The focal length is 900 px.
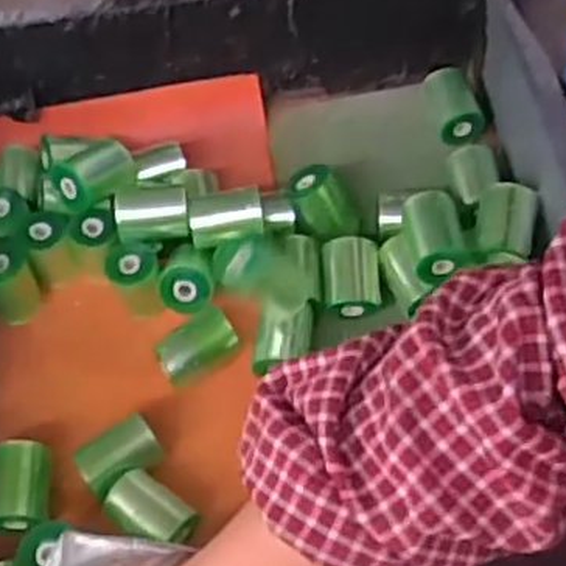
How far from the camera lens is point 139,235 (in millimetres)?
1064

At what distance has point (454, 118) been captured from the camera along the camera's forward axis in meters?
1.15

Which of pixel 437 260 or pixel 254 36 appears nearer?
pixel 437 260

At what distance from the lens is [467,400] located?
328mm

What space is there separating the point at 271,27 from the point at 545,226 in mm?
425

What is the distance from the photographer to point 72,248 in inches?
42.95

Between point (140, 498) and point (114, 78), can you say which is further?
point (114, 78)

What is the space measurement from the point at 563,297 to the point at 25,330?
0.87 meters

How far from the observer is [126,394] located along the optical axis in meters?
1.05

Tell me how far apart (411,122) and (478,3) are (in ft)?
0.56

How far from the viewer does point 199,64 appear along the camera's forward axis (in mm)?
1181

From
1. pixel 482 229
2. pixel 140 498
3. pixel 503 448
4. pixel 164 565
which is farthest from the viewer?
pixel 482 229

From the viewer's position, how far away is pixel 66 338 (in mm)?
1091

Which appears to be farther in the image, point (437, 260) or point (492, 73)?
point (492, 73)

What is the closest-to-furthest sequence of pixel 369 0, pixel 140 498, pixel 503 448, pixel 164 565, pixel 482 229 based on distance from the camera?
pixel 503 448, pixel 164 565, pixel 140 498, pixel 482 229, pixel 369 0

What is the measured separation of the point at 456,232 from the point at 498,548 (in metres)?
0.71

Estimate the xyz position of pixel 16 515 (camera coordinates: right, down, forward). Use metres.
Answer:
(-0.271, 0.236, 0.907)

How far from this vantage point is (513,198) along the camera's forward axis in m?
1.01

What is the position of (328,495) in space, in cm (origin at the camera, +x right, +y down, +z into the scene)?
(1.9, 8.7, 36.3)

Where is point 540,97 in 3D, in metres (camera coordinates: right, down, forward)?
(0.279, -0.201, 0.978)

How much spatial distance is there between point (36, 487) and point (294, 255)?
1.246ft

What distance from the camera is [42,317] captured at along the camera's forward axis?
1095 mm

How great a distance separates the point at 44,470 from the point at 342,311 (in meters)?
0.39
